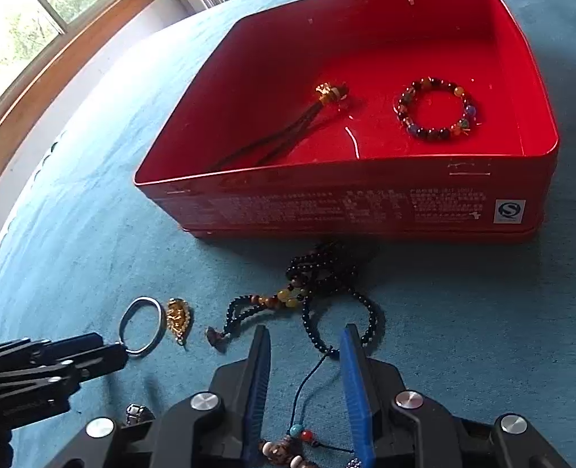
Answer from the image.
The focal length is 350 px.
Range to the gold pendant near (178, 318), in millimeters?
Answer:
224 millimeters
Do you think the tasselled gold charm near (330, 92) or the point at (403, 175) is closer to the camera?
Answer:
the point at (403, 175)
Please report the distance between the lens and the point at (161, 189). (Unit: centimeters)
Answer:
20.6 centimeters
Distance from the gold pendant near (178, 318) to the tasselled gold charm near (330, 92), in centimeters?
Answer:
20.4 centimeters
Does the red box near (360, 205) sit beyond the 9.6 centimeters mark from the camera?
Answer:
yes
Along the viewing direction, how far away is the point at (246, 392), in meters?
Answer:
0.083 meters
